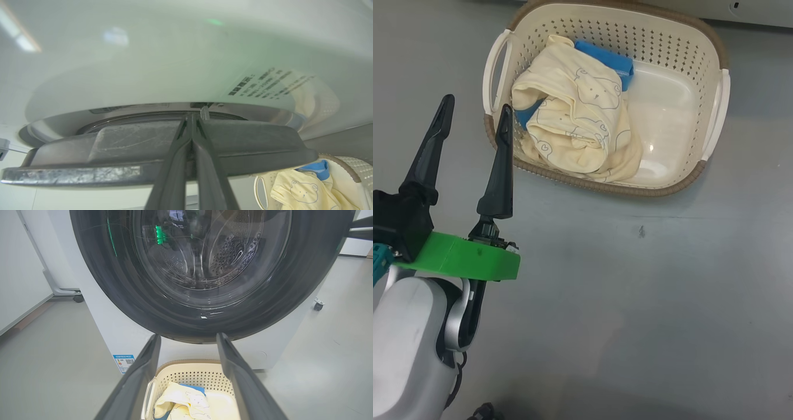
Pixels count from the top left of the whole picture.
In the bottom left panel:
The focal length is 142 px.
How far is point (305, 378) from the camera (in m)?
0.568
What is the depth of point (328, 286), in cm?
135.2
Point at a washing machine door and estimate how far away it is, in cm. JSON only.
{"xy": [203, 323], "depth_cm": 36.5}
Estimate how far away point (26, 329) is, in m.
0.785
